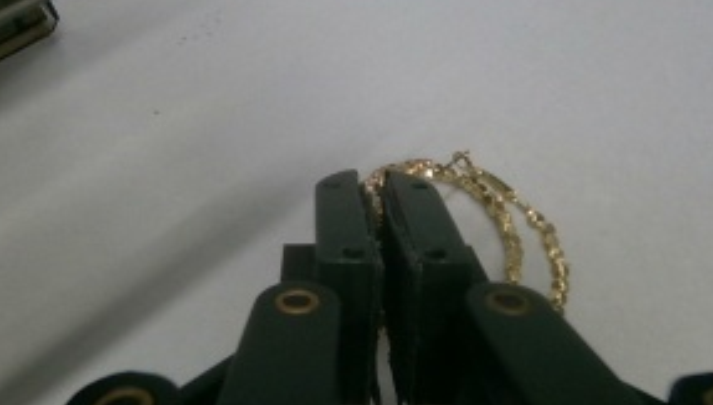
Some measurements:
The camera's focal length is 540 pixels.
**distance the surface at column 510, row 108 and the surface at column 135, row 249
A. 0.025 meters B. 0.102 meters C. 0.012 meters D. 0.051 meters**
B.

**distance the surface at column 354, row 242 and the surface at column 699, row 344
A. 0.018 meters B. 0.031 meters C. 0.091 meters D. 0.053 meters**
C.

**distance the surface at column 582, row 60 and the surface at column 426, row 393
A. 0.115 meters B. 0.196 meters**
A.

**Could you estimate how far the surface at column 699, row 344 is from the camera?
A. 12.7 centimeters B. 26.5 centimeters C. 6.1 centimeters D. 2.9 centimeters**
A.

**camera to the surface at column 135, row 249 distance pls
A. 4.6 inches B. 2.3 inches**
A.

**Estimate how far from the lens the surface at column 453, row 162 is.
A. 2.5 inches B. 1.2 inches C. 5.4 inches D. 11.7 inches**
C.

